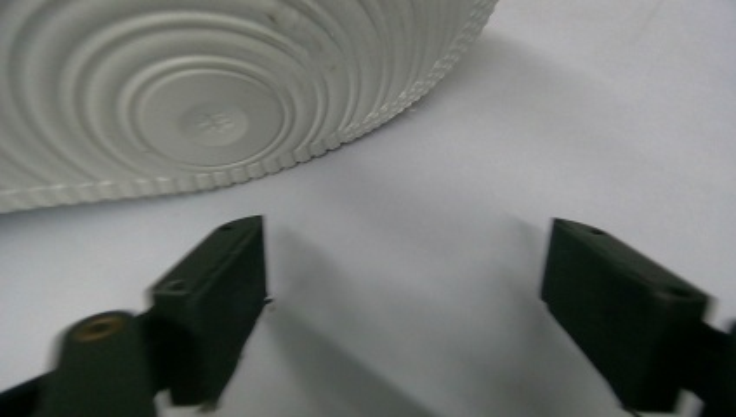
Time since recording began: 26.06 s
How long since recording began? It has been 26.06 s since recording began.
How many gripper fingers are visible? There are two gripper fingers visible.
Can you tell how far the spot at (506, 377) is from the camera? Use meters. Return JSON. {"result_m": 0.100}
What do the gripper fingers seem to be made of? Black plastic or rubber
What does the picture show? A grey, ridged object with concentric ring patterns lies on a plain white surface, with two dark gripper fingers in the foreground.
